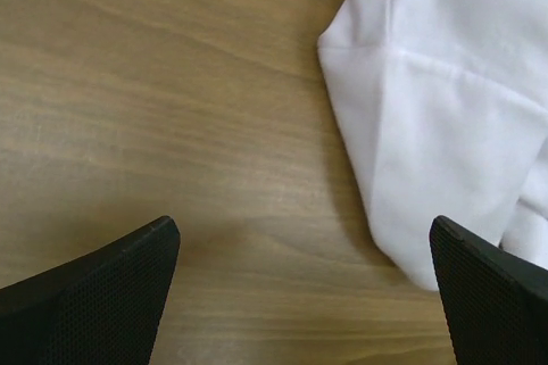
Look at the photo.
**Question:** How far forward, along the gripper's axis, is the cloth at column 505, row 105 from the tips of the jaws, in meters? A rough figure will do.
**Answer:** 0.09 m

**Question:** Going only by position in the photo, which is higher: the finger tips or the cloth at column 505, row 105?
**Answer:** The cloth at column 505, row 105

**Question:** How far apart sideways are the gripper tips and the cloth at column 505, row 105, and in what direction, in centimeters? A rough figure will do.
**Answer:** Right by 10 cm

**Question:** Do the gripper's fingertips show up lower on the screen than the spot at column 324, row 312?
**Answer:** No

